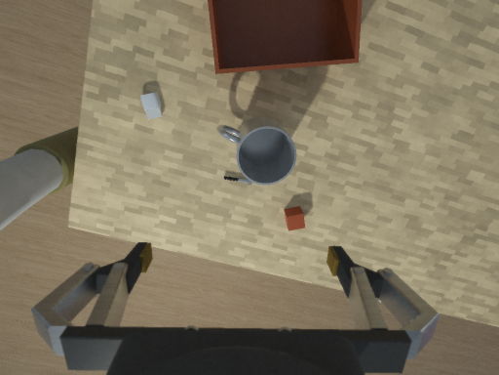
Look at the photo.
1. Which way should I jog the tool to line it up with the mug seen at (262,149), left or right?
right
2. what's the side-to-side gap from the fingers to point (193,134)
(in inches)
left 3.4 inches
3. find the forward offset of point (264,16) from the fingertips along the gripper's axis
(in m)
about 0.354 meters
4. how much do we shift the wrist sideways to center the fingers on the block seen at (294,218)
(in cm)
right 9.3 centimeters
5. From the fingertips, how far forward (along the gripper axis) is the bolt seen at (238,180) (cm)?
about 34.8 centimeters
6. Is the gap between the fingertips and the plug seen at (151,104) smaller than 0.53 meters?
yes
